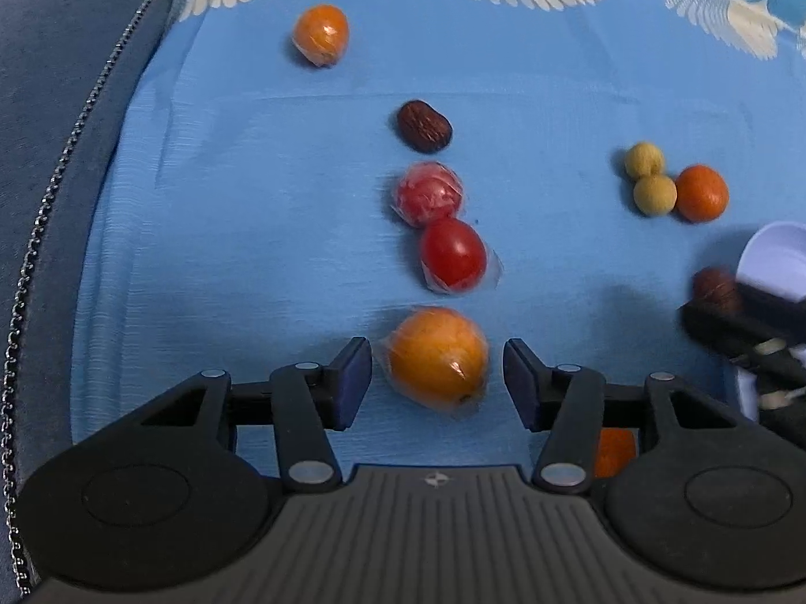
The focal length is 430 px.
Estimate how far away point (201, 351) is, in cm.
16.7
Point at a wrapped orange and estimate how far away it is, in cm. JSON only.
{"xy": [320, 34], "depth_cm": 23.6}
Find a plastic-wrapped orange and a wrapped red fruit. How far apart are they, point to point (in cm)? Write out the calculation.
Plastic-wrapped orange: pixel (438, 360), depth ~ 15.1 cm
Wrapped red fruit: pixel (429, 194), depth ~ 19.6 cm
Gap in the image plane ~ 6.5 cm
Depth gap = 19.6 - 15.1 = 4.5 cm
Distance = sqrt(gap in the image plane**2 + depth gap**2) = sqrt(6.5**2 + 4.5**2) = 7.9 cm
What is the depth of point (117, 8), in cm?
19.3
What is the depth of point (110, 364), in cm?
15.1
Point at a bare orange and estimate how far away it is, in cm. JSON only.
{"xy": [703, 191], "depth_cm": 23.2}
